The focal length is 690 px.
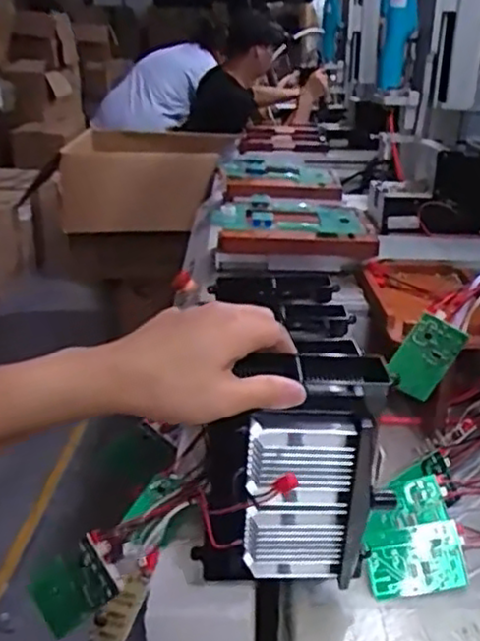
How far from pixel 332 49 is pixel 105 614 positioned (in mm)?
1518

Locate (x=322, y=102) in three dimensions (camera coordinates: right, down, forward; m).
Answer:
(0.341, -0.886, 2.837)

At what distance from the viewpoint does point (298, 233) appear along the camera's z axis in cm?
89.9

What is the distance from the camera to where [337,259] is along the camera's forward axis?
0.918 m

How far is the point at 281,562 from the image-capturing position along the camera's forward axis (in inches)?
20.89

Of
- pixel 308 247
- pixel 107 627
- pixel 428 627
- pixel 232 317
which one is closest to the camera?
pixel 232 317

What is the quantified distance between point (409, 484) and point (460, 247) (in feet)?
1.606

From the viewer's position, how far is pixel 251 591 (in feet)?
1.926

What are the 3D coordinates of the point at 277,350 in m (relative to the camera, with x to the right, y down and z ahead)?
(0.028, 0.021, 0.490)

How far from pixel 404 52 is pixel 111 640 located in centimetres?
87.8

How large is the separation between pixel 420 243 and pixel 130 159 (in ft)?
4.664

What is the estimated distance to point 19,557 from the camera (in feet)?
5.703

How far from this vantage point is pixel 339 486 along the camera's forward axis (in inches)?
19.42

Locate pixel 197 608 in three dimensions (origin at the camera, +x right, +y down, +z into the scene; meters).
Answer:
(-0.035, 0.244, 0.585)

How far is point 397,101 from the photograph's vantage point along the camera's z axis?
1.042m

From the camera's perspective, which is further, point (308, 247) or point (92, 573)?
point (308, 247)

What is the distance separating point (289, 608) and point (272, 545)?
0.281 ft

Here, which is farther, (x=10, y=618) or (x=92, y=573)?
(x=10, y=618)

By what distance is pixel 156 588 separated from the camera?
62.1 centimetres

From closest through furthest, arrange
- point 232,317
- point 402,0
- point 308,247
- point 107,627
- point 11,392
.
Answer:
1. point 11,392
2. point 232,317
3. point 107,627
4. point 308,247
5. point 402,0

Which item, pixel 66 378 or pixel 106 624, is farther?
pixel 106 624

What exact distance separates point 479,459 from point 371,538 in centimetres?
19.1

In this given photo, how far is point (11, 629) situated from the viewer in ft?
4.956
